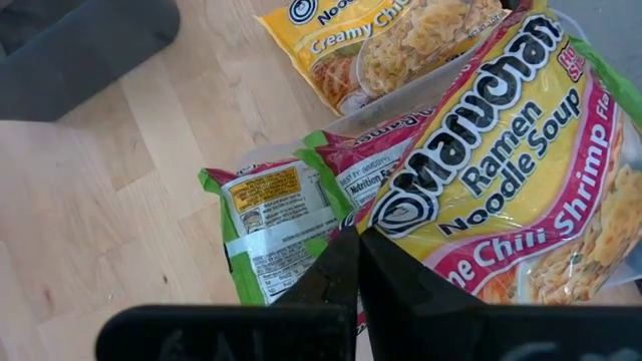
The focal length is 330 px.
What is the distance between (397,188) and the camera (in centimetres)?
10.3

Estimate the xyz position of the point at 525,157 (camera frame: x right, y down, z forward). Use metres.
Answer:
(0.071, -0.009, 0.112)

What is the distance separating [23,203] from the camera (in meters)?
0.315

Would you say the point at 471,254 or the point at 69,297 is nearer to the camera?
the point at 471,254

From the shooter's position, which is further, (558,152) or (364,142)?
(364,142)

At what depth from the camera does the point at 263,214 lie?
161 mm

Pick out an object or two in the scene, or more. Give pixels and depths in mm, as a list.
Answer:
- shrimp packet [502,191]: 111 mm
- green-edged packet [268,226]: 160 mm
- yellow chicken packet [386,45]: 211 mm

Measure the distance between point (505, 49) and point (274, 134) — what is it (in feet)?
0.603

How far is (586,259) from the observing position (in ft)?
0.395

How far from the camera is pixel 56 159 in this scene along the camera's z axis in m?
0.307

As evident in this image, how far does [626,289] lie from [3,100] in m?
0.473

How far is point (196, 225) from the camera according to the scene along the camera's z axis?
278mm

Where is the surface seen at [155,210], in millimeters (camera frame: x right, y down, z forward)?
(-148, 24, 286)

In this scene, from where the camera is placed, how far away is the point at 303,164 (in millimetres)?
178

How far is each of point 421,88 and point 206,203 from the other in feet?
0.635

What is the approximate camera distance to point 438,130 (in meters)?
0.106

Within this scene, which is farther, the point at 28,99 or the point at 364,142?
the point at 28,99

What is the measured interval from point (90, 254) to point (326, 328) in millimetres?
347
